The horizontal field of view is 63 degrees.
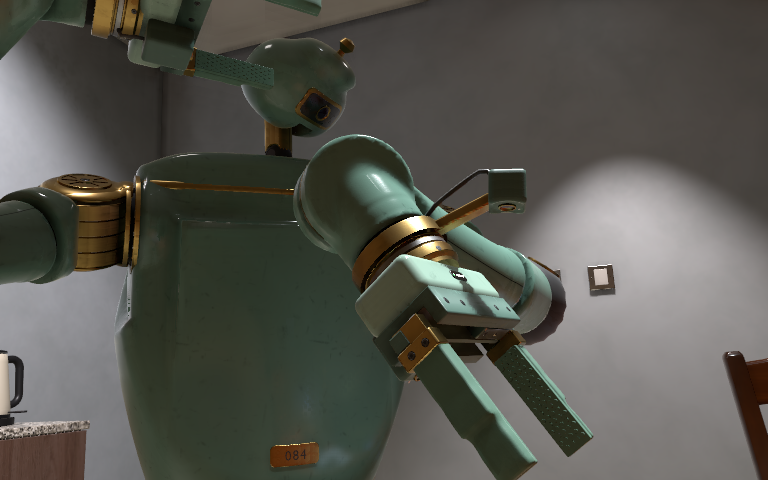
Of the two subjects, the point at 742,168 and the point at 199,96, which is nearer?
the point at 742,168

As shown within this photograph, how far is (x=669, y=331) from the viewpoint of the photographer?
84.06 inches

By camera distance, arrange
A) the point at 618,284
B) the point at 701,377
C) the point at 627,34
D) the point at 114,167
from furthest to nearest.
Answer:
the point at 114,167 → the point at 627,34 → the point at 618,284 → the point at 701,377

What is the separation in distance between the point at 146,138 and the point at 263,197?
2.425m

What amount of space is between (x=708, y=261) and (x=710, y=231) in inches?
4.09

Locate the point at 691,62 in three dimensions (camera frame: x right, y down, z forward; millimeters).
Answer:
(1110, -641, 2272)

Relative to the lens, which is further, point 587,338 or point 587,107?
point 587,107

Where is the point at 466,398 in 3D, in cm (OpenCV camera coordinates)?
(4.2, 8.0, 31.8)

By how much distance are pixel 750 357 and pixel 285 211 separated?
72.76 inches

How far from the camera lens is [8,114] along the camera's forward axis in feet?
7.518

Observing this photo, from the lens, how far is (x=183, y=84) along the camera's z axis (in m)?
3.095

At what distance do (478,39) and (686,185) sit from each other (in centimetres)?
99.8

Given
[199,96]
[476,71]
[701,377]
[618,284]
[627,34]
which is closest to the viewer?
[701,377]

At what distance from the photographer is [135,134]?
2913 millimetres

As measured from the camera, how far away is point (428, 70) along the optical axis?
2637mm

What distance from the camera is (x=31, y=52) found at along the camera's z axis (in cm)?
241.9

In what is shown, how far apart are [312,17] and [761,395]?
236.6 centimetres

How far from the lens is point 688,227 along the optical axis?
2174mm

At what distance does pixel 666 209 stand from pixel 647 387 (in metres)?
0.620

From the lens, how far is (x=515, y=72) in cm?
250.0

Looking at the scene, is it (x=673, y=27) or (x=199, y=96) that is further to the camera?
(x=199, y=96)

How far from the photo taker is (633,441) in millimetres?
2112

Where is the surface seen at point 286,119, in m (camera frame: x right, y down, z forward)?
(-0.130, -0.161, 0.841)
